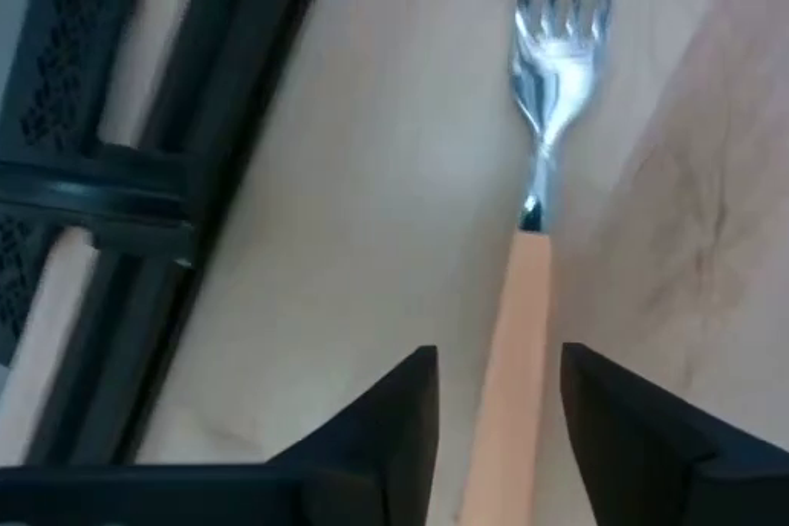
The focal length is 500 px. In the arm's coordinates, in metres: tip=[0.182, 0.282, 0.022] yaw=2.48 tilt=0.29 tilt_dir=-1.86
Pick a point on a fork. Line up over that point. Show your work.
Fork: pixel (522, 306)
Spot straight below the gripper: (500, 345)
Error right in the image ≈ 0.006 m
Error up in the image ≈ 0.011 m
Image right, in the arm's axes = (cos(yaw), sin(yaw)) = (cos(2.48), sin(2.48)) = (-0.789, 0.614)
Image up, in the arm's axes = (-sin(yaw), cos(yaw)) = (-0.614, -0.789)
Move = error right × image right + error up × image up = 0.006 × (-0.789, 0.614) + 0.011 × (-0.614, -0.789) = (-0.011, -0.005) m
Goal = tip + move = (0.182, 0.282) + (-0.011, -0.005) = (0.171, 0.277) m
Length of the move = √((-0.011)² + (-0.005)²) = 0.012 m
Lined up already (within 0.02 m)? 0.012 < 0.02, so yes
